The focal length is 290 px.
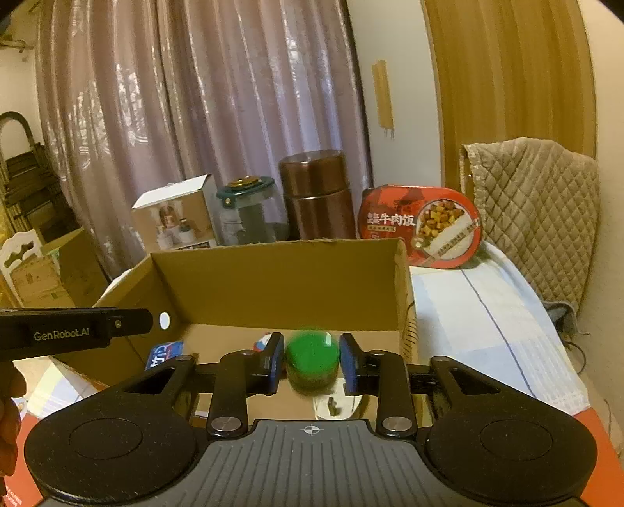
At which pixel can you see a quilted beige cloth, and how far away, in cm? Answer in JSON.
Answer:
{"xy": [534, 211], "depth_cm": 45.5}

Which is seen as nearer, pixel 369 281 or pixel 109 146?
pixel 369 281

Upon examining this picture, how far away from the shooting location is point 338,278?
12.68 inches

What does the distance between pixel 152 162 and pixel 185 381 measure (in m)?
1.527

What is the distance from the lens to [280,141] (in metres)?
1.224

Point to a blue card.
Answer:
[164, 353]

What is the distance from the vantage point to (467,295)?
377mm

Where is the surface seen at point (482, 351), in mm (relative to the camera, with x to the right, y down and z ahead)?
(200, 96, 290)

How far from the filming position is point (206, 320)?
1.342 feet

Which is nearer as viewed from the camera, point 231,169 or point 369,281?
point 369,281

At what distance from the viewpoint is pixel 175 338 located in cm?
39.7

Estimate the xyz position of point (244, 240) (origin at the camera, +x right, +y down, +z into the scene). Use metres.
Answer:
(-0.108, -0.049, 0.467)

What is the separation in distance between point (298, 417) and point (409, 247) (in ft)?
1.039

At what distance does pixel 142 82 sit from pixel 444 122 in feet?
4.590

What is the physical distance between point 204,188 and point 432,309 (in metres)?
0.390

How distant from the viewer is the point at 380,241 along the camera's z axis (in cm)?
28.9

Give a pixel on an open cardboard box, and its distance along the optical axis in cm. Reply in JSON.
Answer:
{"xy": [273, 254], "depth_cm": 32.4}

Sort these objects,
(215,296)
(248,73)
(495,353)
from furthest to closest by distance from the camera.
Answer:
(248,73), (215,296), (495,353)

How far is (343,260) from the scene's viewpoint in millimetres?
310

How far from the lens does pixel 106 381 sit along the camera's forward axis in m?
0.261
